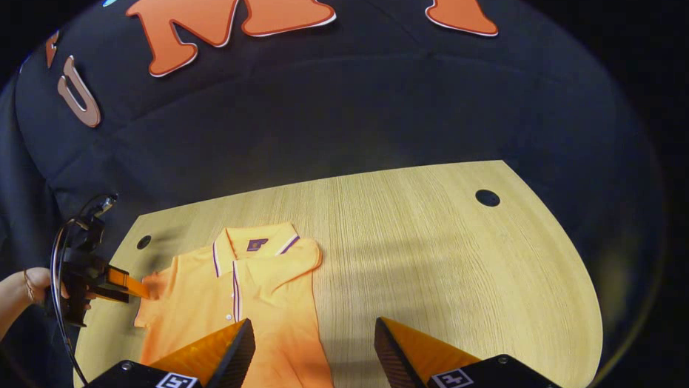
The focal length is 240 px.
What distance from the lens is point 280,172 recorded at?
0.52 m

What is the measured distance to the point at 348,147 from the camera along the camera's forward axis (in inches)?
19.32

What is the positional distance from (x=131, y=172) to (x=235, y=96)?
0.39 metres

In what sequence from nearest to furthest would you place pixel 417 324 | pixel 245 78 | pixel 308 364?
1. pixel 308 364
2. pixel 417 324
3. pixel 245 78

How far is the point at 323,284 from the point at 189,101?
0.45 metres

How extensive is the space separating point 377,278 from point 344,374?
156 millimetres

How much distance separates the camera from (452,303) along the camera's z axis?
25.9 centimetres

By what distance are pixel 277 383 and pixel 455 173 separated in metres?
0.55

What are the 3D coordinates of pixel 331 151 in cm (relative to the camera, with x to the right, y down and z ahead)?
(-2.4, -10.2, 49.4)

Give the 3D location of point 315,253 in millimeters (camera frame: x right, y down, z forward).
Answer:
(-41, 99, 335)

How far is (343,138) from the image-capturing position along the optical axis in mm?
472

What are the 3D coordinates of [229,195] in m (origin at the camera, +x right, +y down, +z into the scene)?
(-0.291, -0.001, 0.557)

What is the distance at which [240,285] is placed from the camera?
31.3cm

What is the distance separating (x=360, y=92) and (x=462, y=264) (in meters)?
0.36

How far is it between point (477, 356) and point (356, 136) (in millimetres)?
465

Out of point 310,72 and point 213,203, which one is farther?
point 213,203

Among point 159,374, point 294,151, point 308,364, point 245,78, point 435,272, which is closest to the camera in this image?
point 159,374

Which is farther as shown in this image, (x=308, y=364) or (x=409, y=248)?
(x=409, y=248)

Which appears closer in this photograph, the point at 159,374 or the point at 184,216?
the point at 159,374

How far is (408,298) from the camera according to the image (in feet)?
0.92

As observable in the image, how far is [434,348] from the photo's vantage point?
9.1 centimetres

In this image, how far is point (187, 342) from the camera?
22.6 cm

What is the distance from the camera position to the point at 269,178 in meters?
0.53
